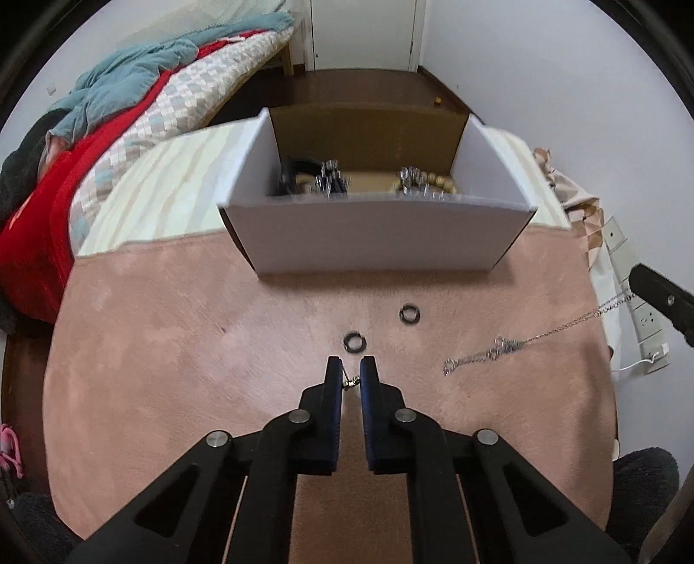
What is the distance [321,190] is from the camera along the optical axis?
21.6cm

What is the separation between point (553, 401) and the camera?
139 millimetres

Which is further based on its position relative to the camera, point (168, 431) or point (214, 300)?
point (214, 300)

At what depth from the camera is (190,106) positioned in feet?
1.260

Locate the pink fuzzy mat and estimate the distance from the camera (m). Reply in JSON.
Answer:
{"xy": [174, 330], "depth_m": 0.163}

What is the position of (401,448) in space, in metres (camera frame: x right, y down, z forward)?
(0.015, 0.045, 0.067)

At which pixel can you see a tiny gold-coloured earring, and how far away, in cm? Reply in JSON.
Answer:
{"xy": [352, 382], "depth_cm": 15.1}

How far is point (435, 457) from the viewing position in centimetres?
5.9

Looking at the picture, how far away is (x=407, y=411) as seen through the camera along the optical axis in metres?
0.077

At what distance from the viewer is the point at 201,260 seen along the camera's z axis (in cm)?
19.0

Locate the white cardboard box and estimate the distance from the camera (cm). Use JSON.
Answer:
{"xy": [373, 241], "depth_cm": 15.4}

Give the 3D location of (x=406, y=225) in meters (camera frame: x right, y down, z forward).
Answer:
(0.032, -0.038, 0.141)

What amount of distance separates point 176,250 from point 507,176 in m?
0.267

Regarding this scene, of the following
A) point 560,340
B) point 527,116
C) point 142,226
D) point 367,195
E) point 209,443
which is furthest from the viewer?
point 527,116

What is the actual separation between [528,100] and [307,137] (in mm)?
1099

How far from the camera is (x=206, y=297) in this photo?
176 mm

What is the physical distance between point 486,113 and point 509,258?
1330 mm

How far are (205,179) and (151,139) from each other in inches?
10.20

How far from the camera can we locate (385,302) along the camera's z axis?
0.175 m

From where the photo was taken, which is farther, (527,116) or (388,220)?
(527,116)

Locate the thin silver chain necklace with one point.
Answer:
(503, 347)
